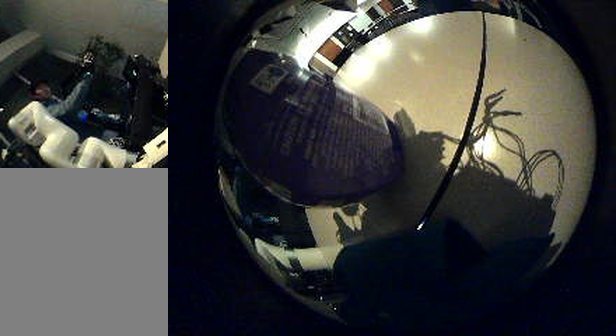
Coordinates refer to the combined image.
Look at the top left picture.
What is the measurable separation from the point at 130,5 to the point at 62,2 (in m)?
1.420

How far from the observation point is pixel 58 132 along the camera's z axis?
39.7 centimetres

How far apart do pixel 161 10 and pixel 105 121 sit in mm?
1690

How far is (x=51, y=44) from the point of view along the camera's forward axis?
310.6cm

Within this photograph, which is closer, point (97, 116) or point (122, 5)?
point (97, 116)

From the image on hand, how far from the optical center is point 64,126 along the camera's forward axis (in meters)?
0.425

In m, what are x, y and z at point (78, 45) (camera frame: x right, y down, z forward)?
(-0.153, -0.884, 2.576)

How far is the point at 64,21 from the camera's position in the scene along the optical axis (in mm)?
2260

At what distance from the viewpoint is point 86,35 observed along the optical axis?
2242 mm

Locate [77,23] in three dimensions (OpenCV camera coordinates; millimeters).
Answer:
(-206, -1213, 2136)

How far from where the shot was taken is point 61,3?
1.973m

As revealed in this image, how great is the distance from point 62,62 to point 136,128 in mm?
2891

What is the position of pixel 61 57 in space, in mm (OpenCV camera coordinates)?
(-665, -730, 3224)

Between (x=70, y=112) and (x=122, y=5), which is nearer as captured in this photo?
(x=70, y=112)

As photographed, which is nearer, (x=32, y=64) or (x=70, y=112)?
(x=70, y=112)

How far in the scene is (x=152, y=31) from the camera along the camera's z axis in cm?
142.3

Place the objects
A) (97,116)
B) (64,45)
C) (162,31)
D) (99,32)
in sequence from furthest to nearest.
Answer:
(64,45) → (99,32) → (162,31) → (97,116)

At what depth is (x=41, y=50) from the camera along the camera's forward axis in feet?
10.853

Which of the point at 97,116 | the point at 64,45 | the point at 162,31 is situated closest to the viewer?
the point at 97,116

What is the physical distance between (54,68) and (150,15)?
2577 millimetres

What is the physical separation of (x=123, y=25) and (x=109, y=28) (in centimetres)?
29.6

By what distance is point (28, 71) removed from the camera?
114.58 inches

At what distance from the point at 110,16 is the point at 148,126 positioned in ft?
5.948
